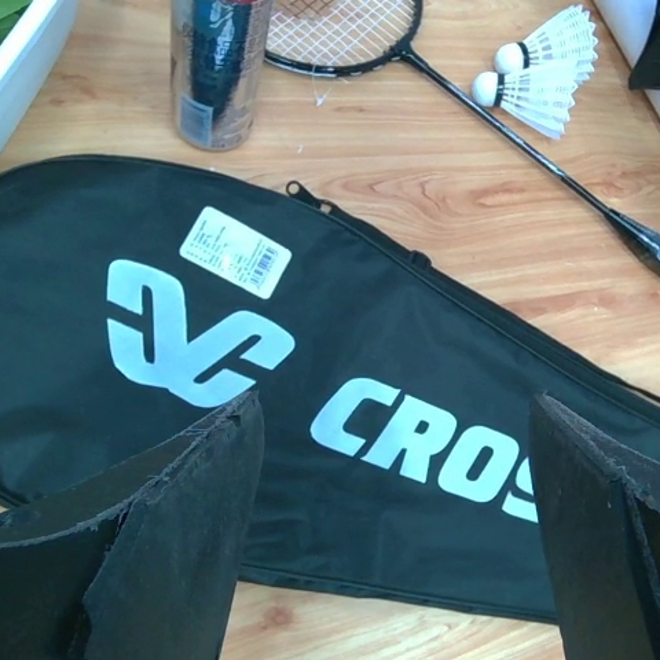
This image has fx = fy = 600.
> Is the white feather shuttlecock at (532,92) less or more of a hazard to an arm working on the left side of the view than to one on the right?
less
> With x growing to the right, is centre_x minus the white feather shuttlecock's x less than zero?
yes
